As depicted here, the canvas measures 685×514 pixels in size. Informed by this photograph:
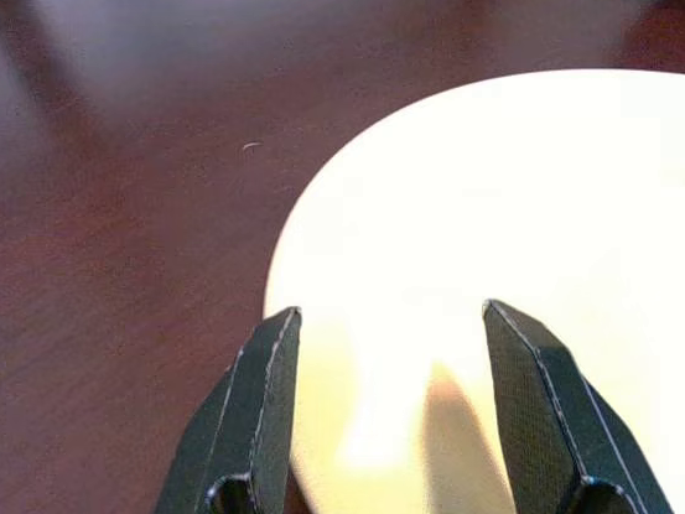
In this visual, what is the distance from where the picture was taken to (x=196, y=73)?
0.266m

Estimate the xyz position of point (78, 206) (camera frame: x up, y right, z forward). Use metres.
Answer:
(0.020, -0.105, 0.200)

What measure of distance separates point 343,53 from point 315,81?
0.102ft

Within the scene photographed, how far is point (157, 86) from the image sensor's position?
10.23 inches

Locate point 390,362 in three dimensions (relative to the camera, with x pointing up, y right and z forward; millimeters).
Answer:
(-26, 12, 126)

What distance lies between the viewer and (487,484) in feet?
0.353

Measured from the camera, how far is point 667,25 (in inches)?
10.86

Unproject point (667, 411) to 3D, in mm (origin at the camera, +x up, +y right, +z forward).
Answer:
(-37, 77, 119)

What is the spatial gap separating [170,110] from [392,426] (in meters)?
0.193

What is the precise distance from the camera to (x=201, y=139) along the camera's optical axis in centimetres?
22.4

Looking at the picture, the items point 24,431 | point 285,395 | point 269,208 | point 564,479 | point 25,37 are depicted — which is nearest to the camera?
point 564,479

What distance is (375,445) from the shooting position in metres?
0.110

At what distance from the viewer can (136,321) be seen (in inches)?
6.33

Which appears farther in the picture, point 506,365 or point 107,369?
point 107,369

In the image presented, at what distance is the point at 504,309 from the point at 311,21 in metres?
0.256

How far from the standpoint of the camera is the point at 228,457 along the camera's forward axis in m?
0.068

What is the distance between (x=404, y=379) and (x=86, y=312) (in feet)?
0.352

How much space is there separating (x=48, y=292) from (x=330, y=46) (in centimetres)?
19.0

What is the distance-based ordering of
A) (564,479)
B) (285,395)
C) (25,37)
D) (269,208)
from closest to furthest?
(564,479) → (285,395) → (269,208) → (25,37)

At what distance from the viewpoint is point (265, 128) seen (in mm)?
226

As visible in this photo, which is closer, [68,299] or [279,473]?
[279,473]

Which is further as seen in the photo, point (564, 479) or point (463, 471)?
point (463, 471)

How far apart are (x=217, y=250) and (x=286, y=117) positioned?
8.4 cm
